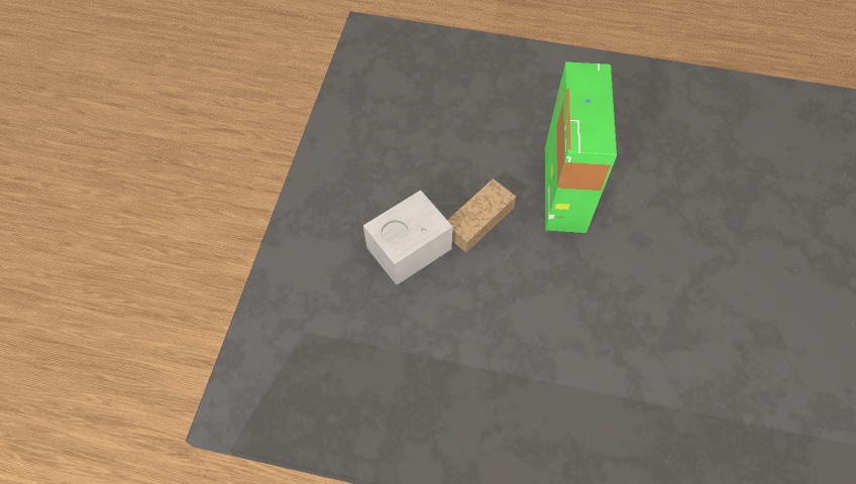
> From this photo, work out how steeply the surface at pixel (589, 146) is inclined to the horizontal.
approximately 0 deg
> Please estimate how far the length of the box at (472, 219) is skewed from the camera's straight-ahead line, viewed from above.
approximately 44 deg
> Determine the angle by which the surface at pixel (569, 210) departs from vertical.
approximately 0 deg
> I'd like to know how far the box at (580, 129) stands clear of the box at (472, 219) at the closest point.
approximately 3.9 centimetres
